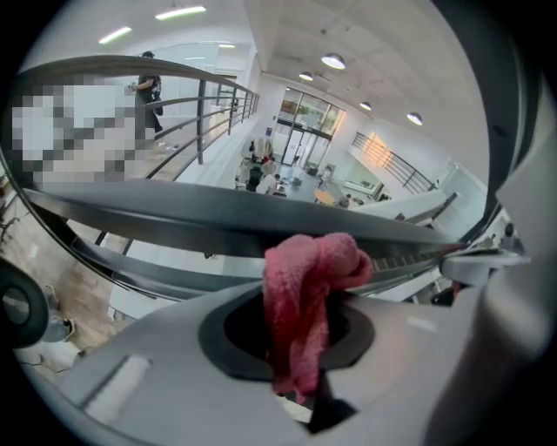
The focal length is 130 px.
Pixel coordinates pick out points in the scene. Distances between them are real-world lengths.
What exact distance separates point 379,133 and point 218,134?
7631 mm

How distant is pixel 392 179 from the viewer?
4397 mm

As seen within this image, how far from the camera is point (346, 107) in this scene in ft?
17.70

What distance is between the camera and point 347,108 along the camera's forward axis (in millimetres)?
5431

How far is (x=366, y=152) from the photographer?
581.3 centimetres

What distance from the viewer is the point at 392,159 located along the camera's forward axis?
445.1 centimetres

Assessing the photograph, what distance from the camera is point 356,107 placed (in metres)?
5.30

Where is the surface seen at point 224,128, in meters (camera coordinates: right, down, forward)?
(-0.833, -1.335, 1.658)

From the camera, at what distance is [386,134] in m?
4.68

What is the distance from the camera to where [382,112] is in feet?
14.62

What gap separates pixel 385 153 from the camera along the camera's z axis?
15.587 ft

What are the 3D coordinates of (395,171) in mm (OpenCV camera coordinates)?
(4824, -1942, 4280)

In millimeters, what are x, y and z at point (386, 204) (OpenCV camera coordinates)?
(2225, -275, 2297)

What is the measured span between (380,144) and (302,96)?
4.62m
